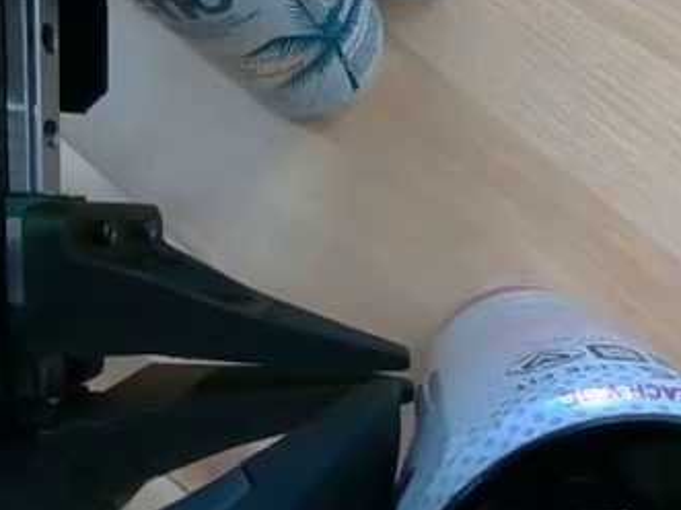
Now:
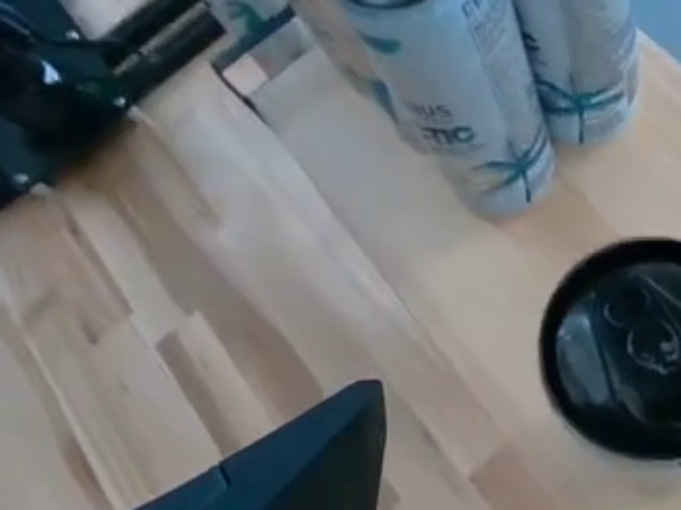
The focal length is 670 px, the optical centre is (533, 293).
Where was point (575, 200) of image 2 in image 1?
[424, 75]
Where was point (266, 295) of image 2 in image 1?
hidden
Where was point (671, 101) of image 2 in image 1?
out of view
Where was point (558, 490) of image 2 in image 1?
hidden
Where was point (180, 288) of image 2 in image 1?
out of view
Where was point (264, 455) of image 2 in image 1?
on the gripper
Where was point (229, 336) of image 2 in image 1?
hidden
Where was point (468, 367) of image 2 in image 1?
hidden
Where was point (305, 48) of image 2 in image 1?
out of view
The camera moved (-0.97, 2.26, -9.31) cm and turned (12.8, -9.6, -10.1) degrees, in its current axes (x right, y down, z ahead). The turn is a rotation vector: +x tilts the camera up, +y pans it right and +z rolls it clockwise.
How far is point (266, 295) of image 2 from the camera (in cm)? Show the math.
Same point in image 1: hidden, so can't triangulate
Depth ≈ 52.8 cm
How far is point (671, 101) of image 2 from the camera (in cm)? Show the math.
Same point in image 1: out of view, so can't triangulate
Depth ≈ 35.4 cm
